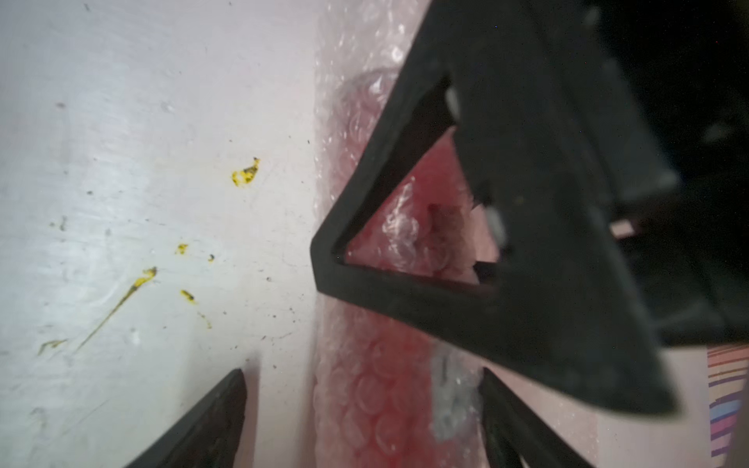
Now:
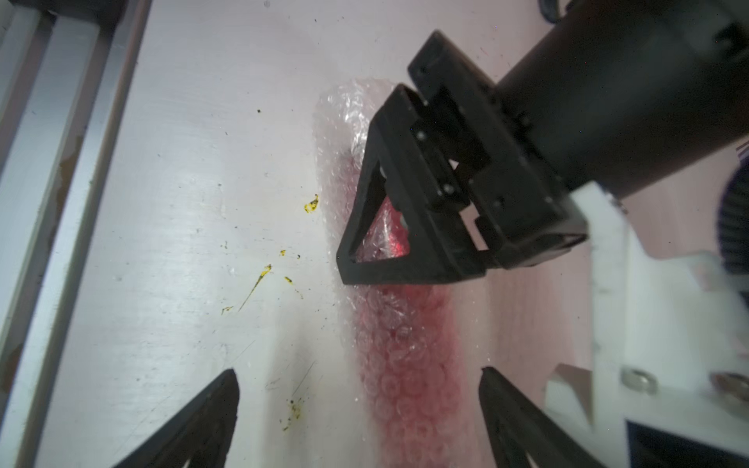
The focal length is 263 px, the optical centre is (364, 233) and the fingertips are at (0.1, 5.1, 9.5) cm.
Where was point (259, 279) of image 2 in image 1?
[130, 293]
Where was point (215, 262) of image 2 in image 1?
[37, 257]
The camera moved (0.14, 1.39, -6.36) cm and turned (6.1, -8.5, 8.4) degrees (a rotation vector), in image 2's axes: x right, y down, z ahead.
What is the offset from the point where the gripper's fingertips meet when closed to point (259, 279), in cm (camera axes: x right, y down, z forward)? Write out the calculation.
In image 1: (130, 293)
Lens distortion: small
Without the rotation = (130, 293) rotated by (-6.1, 8.5, -8.4) degrees = (197, 344)
Disparity in y = 344 - 279 = 65 px
Pixels from centre = 344 - 233 = 111 px
Depth = (focal length * move down - pixels from centre * move ahead) / disparity = (263 * 1.39 - 111 * (-6.36)) / 65 = (365.57 - (-705.96)) / 65 = 1071.53 / 65 = 16.5 cm
Right of the camera ~ -6.6 cm
Down from the camera ~ 2.7 cm
From the fingertips = (right, down, depth) - fingertips = (-6.6, 2.7, 16.5) - (0.1, 5.1, 9.5) = (-6.7, -2.4, 7.0) cm
Is that point where the fingertips would close? no
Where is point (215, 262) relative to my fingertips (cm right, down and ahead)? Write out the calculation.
In image 1: (37, 257)
Lens distortion: small
Without the rotation = (37, 257) rotated by (-6.1, 8.5, -8.4) degrees = (123, 319)
Disparity in x = 123 - 215 = -92 px
Pixels from centre = 123 - 364 = -241 px
Depth = (focal length * move right - pixels from centre * move ahead) / disparity = (263 * 0.14 - (-241) * (-6.36)) / (-92) = (36.82 - 1532.76) / (-92) = -1495.94 / (-92) = 16.3 cm
Right of the camera = (x - centre x) * depth / focal length = (215 - 364) * 16.3 / 263 = -9.2 cm
Down from the camera = (y - centre y) * depth / focal length = (262 - 233) * 16.3 / 263 = 1.8 cm
From the fingertips = (right, down, depth) - fingertips = (-9.2, 1.8, 16.3) - (0.1, 5.1, 9.5) = (-9.3, -3.3, 6.8) cm
Is that point where the fingertips would close? no
